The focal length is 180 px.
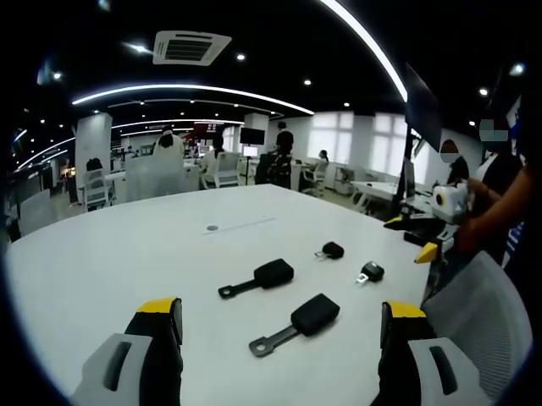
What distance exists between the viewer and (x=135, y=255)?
1.172ft

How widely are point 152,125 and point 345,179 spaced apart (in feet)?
21.345

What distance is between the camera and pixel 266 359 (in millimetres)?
195

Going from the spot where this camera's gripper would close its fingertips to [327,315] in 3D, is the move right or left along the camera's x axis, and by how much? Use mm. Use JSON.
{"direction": "right", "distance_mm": 71}

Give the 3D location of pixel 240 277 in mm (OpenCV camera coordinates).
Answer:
(-85, 128, 361)

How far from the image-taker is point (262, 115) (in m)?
5.223

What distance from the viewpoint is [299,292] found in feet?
1.107

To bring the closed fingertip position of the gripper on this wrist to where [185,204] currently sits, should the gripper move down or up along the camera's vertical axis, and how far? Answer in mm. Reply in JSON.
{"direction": "up", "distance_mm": 127}

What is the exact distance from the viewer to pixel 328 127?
172.67 inches

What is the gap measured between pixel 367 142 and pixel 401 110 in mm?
1235

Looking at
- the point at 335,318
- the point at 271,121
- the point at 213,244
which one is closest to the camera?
the point at 335,318

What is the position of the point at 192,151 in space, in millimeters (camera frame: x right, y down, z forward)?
(-1812, -1361, 3183)

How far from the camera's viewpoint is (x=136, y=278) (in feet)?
0.944

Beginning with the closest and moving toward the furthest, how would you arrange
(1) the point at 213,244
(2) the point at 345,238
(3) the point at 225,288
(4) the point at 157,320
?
(4) the point at 157,320
(3) the point at 225,288
(1) the point at 213,244
(2) the point at 345,238

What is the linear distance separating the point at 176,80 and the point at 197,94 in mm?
1213

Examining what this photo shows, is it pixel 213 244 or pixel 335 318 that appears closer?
pixel 335 318

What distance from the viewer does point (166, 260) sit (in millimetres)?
374

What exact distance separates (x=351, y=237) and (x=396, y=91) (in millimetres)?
3851

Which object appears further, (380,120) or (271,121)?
(271,121)

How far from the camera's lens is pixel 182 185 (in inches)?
43.93

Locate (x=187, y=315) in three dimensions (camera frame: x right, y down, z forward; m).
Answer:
(-0.159, 0.167, 0.243)

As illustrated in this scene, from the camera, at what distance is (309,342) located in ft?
0.745

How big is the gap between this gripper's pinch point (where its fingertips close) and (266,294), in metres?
0.229

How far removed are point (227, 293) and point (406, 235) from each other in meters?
0.698

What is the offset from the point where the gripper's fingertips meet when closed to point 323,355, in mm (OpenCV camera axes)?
(59, 144, 86)

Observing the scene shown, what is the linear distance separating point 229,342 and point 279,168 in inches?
119.69

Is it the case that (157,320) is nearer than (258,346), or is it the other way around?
(157,320)
